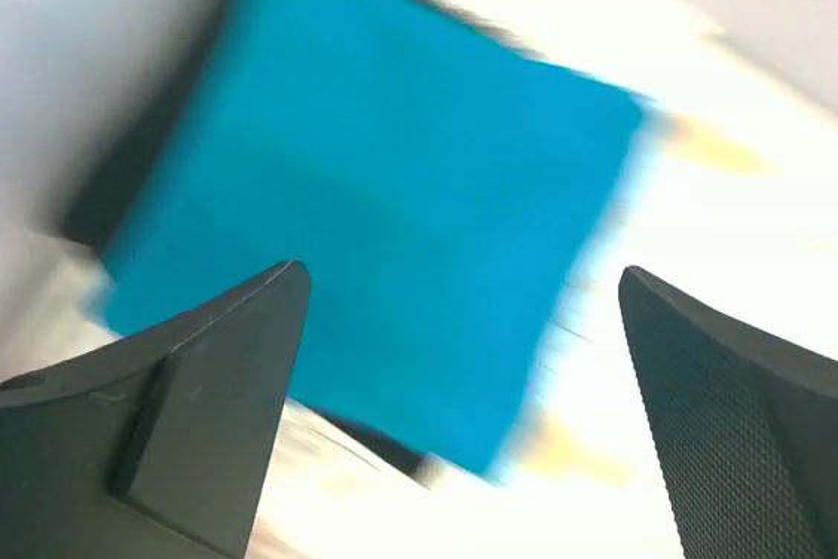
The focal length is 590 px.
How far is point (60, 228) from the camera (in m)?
0.29
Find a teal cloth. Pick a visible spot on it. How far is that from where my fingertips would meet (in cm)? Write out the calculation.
Where the fingertips would meet: pixel (458, 278), depth ≈ 14.9 cm
Teal cloth: pixel (361, 139), depth ≈ 30.2 cm
Ahead = object depth - fingertip depth = 30.2 - 14.9 = 15.3 cm
Right of the fingertips ≈ -5.1 cm
Down from the fingertips ≈ -5.3 cm
Straight-line distance = sqrt(ahead^2 + right^2 + down^2) = sqrt(15.3^2 + (-5.1)^2 + (-5.3)^2) = 17.0 cm
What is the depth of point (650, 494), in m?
0.33
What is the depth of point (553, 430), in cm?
32.8
